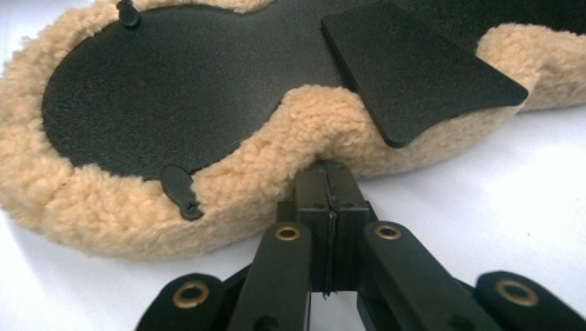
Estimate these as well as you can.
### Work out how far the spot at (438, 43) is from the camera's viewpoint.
113mm

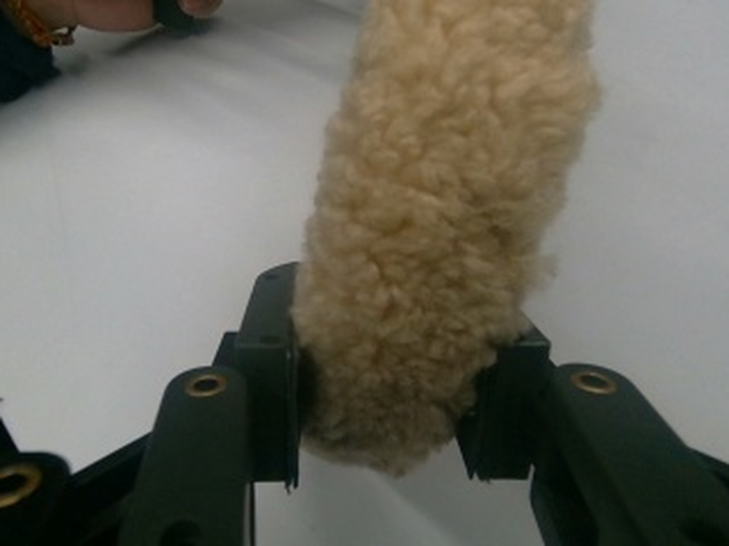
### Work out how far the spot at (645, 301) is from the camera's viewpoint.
172mm

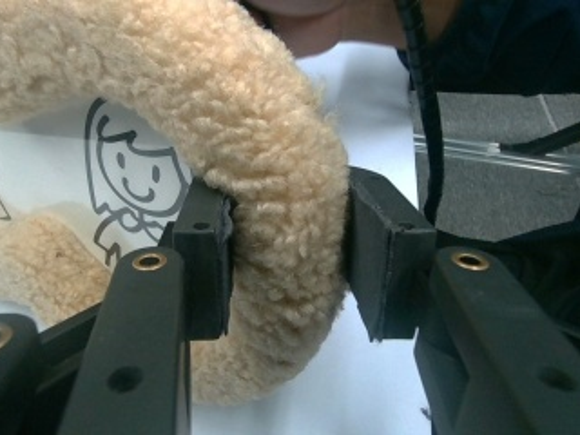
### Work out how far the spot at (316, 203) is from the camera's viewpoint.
97mm

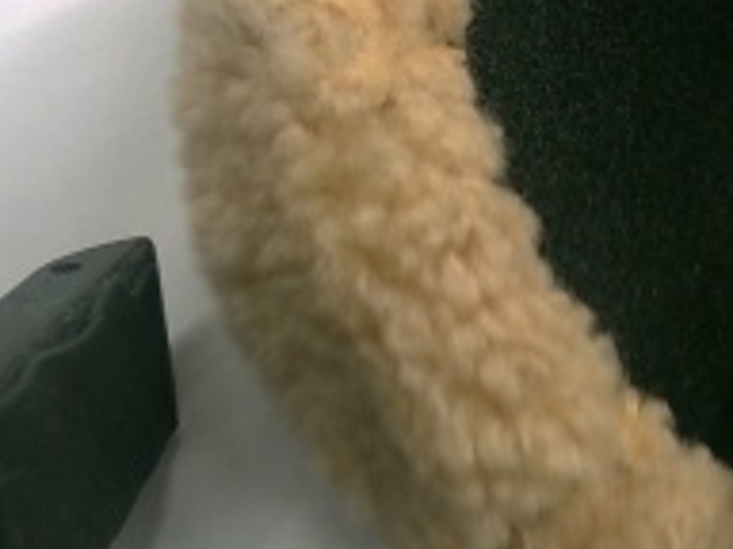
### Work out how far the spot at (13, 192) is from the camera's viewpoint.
115mm

